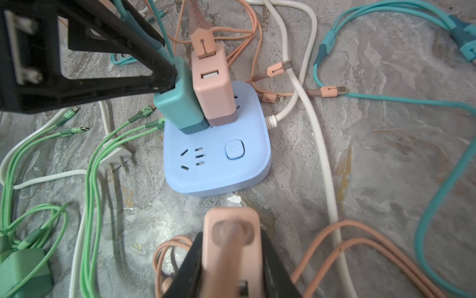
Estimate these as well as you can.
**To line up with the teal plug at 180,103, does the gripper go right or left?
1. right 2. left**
2.

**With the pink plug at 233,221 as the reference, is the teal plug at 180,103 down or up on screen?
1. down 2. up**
2.

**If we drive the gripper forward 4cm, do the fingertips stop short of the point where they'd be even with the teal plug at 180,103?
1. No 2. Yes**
2.

